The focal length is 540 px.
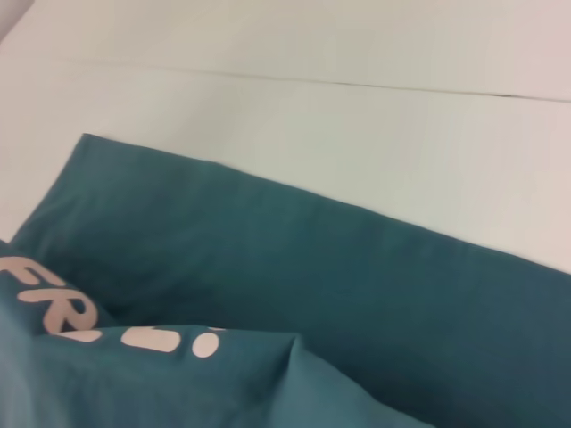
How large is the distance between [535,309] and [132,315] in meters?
0.279

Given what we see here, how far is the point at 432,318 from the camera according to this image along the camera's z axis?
0.321 meters

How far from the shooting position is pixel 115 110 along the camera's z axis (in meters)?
0.598

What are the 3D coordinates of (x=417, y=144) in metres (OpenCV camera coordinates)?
(0.093, -0.052, 0.397)

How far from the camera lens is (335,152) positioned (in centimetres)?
42.5

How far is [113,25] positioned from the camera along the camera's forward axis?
2.312 feet

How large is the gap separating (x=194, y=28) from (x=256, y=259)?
327 mm

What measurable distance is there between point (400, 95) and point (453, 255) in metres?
0.152

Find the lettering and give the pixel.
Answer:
[62, 313]

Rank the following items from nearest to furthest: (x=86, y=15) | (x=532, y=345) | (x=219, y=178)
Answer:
(x=532, y=345), (x=219, y=178), (x=86, y=15)

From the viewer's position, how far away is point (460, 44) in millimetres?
433

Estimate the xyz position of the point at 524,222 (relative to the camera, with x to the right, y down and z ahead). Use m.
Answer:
(0.141, 0.004, 0.331)

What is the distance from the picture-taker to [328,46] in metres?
0.497

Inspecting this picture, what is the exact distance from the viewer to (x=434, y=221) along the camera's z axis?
1.167ft

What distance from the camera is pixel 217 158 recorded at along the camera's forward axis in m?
0.477

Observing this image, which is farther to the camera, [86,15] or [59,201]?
[86,15]

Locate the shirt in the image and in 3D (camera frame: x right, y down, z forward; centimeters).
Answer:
[313,267], at (1.5, 3.7, 37.3)

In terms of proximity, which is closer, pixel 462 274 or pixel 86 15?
pixel 462 274

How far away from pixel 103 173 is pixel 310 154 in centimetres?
21.5
